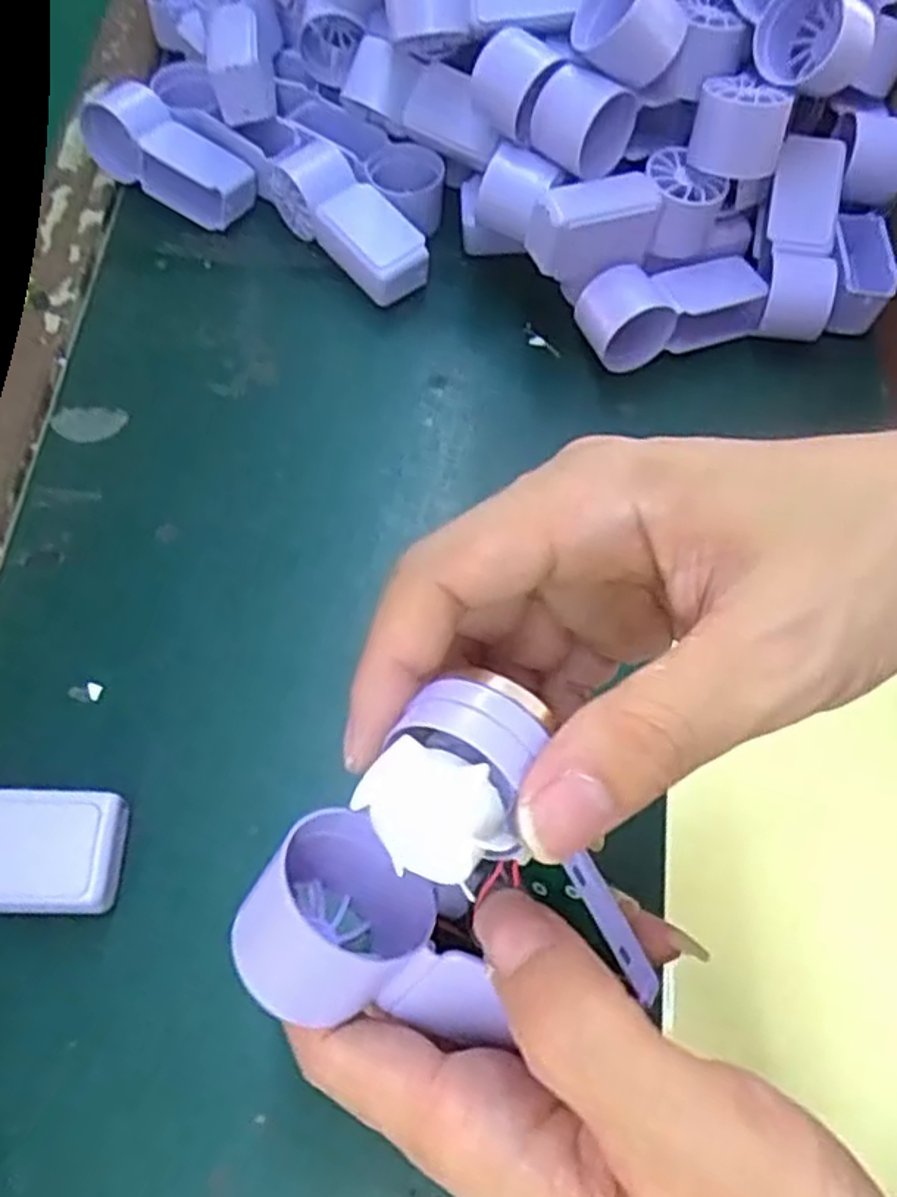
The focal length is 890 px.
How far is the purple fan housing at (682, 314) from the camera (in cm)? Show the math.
Edge pixels: (581, 334), (762, 278)
True span ≈ 9.0 cm
Span in pixels = √((762 − 581)² + (334 − 278)²) = 189 px
Distance = focal length × true span / span in pixels = 890 × 9.0 / 189 = 42.4 cm
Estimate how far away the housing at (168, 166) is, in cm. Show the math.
Edge pixels: (86, 99), (241, 218)
True span ≈ 10.2 cm
Span in pixels = √((241 − 86)² + (218 − 99)²) = 195 px
Distance = focal length × true span / span in pixels = 890 × 10.2 / 195 = 46.6 cm
